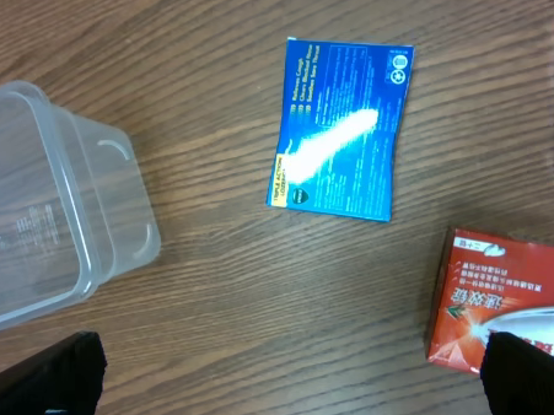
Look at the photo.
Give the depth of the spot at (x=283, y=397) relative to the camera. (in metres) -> Estimated at 0.301 metres.
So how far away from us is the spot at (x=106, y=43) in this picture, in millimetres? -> Maybe 328 millimetres.
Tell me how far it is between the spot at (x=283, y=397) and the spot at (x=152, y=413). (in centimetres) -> About 11.3 centimetres.
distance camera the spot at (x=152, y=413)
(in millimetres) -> 328 millimetres.
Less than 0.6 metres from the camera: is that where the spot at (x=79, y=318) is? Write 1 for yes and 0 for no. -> 1
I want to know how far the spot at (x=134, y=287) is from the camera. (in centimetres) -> About 32.8 centimetres.
